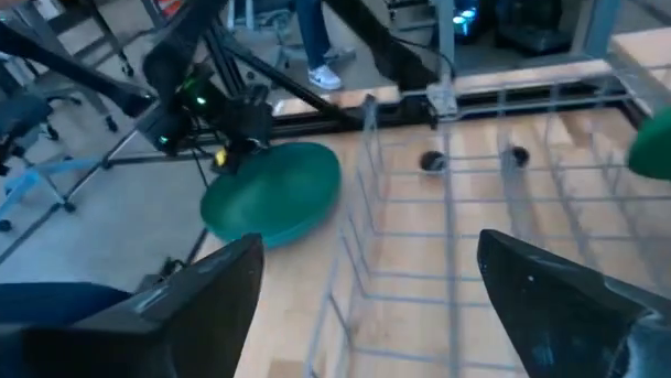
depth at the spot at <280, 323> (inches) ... 18.5
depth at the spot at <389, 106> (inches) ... 29.8
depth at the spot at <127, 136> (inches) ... 102.8
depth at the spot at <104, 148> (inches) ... 99.2
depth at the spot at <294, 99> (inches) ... 35.4
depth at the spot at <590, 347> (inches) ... 2.6
